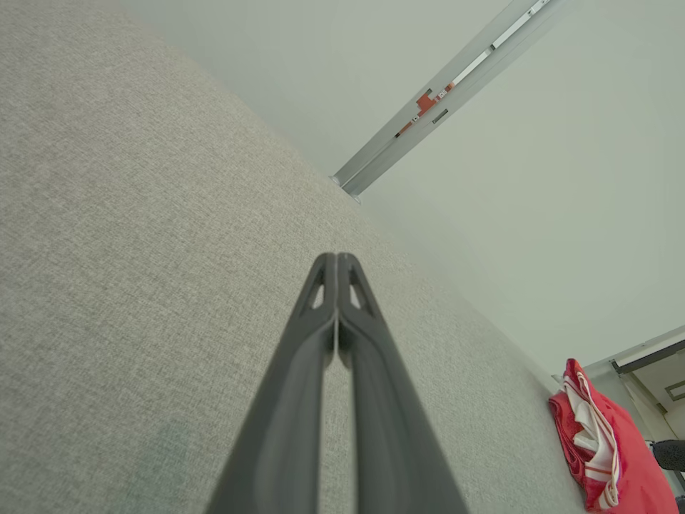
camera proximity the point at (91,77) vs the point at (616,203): The point at (91,77).
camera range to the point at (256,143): 13.6 inches.
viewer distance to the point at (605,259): 34.7 inches.
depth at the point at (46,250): 6.1 inches.
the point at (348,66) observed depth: 25.1 inches.
